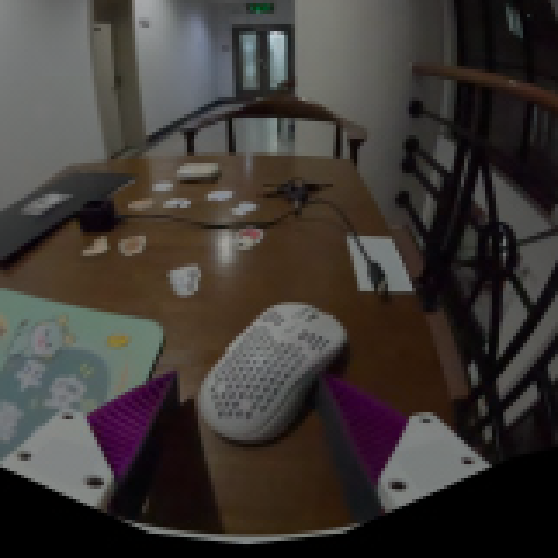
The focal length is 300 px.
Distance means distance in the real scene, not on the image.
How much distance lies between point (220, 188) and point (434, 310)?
3.491 ft

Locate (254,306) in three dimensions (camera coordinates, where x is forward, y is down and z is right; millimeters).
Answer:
(270, 25, -21)

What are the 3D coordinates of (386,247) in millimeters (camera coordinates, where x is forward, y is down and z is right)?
(352, -37, 131)

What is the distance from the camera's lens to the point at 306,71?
1.31 meters

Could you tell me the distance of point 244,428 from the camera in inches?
6.66

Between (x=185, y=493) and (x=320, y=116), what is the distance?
130.6 cm

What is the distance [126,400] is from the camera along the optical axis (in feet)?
0.38

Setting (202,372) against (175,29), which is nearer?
(202,372)

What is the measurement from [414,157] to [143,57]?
347.5cm

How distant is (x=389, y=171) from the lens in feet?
4.56

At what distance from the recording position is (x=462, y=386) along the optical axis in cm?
88.3

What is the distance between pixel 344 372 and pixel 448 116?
19.634ft

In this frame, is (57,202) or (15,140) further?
(15,140)

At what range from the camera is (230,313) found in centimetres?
26.3

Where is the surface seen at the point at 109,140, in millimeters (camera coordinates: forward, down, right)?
(2855, -1619, -1939)

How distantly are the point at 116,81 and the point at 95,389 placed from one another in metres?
3.96

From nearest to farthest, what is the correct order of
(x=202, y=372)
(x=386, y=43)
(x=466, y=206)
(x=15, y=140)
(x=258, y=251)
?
(x=202, y=372)
(x=258, y=251)
(x=466, y=206)
(x=386, y=43)
(x=15, y=140)

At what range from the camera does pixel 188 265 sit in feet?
1.03

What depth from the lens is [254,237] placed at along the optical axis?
0.36m

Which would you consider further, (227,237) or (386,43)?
(386,43)

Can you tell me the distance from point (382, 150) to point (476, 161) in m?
0.66

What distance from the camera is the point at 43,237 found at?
0.35 m

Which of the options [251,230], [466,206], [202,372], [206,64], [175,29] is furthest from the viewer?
[206,64]
